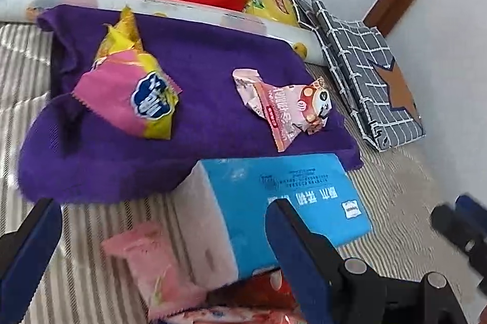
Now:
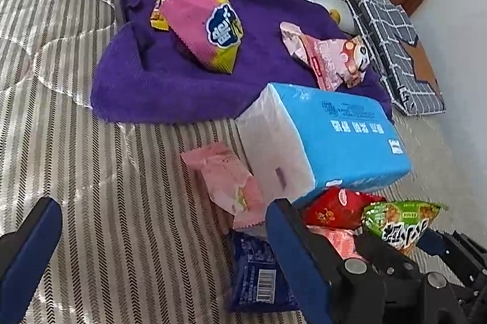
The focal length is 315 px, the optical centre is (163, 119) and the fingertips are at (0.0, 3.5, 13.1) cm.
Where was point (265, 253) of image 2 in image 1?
out of view
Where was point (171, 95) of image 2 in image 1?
[96, 177]
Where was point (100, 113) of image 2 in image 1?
[27, 196]
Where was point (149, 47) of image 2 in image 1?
[81, 119]
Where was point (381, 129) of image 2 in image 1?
[335, 192]
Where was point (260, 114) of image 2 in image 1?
[191, 193]
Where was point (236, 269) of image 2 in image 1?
out of view
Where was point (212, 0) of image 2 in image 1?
[138, 70]
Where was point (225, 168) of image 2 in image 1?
[145, 258]
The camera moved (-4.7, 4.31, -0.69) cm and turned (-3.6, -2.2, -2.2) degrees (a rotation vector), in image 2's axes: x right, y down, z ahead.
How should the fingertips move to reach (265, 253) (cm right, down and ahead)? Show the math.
In image 1: out of view, so can't triangulate
Depth ≈ 17.5 cm
Right of the camera ≈ 6.3 cm
Down from the camera ≈ 8.3 cm
Offset = (right, down, depth) − fingertips = (6.3, 8.3, 17.5) − (0.0, 3.5, 13.1) = (6.3, 4.8, 4.4) cm
Would closing now pinch that exact spot? no
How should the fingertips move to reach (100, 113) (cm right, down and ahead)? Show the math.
In image 1: (27, 196)
Lens distortion: too large to triangulate
Depth ≈ 22.2 cm
Right of the camera = (x − centre x) × depth / focal length = (100 − 163) × 22.2 / 315 = -4.4 cm
Down from the camera = (y − centre y) × depth / focal length = (113 − 119) × 22.2 / 315 = -0.4 cm
Offset = (right, down, depth) − fingertips = (-4.4, -0.4, 22.2) − (0.0, 3.5, 13.1) = (-4.4, -3.9, 9.1) cm
Would closing now pinch that exact spot? no
